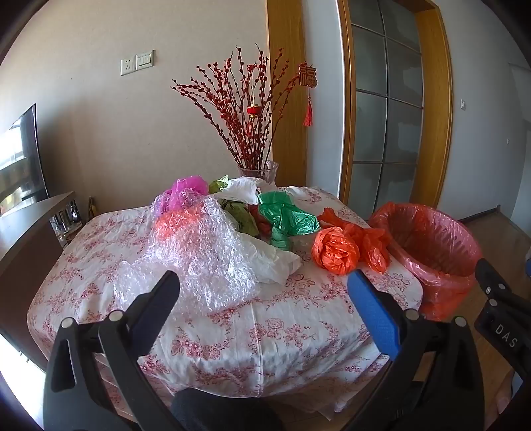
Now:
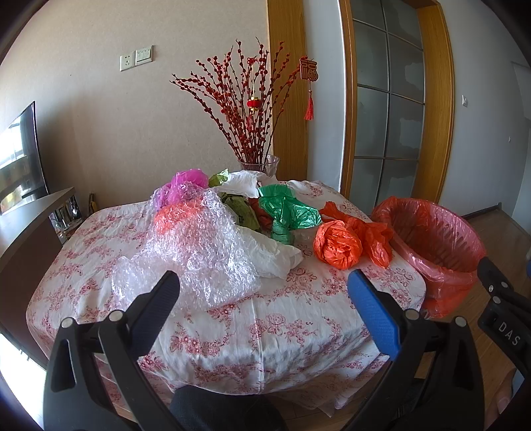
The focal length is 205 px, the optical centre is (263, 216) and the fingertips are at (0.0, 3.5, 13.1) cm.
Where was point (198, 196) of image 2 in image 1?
[198, 203]
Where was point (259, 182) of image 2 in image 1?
[258, 189]
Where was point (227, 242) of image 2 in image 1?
[227, 248]
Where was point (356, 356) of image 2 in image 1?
[354, 360]
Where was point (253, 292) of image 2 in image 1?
[252, 297]
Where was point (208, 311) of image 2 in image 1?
[208, 316]
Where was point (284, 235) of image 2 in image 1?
[283, 241]
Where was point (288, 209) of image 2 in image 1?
[287, 216]
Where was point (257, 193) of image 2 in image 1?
[257, 200]
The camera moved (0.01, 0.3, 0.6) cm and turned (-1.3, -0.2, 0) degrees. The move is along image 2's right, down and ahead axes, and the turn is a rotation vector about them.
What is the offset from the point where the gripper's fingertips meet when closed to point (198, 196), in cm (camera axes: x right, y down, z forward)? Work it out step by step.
Same point in image 1: (198, 203)
Lens distortion: small
With the camera's turn undone = (198, 203) rotated by (1.3, 0.2, 0) degrees = (199, 198)
Parallax in y = 198 - 196 = 2 px, too small to triangulate
Estimated depth ≈ 31.9 cm
Right of the camera ≈ -10.6 cm
Down from the camera ≈ -3.3 cm
Offset = (right, down, depth) - fingertips = (-10.6, -3.3, 31.9) - (0.0, 3.5, 13.1) = (-10.6, -6.8, 18.8) cm
Would closing now pinch that exact spot? no
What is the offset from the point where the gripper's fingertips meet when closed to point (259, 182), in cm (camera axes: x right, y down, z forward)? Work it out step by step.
Same point in image 1: (258, 189)
Lens distortion: small
With the camera's turn undone = (258, 189) rotated by (1.3, 0.2, 0) degrees = (259, 184)
Parallax in y = 184 - 182 = 2 px, too small to triangulate
Estimated depth ≈ 35.6 cm
Right of the camera = (x - centre x) · depth / focal length = (259 - 263) · 35.6 / 205 = -0.7 cm
Down from the camera = (y - centre y) · depth / focal length = (182 - 216) · 35.6 / 205 = -5.9 cm
Offset = (right, down, depth) - fingertips = (-0.7, -5.9, 35.6) - (0.0, 3.5, 13.1) = (-0.7, -9.4, 22.5) cm
Would closing now pinch that exact spot? no
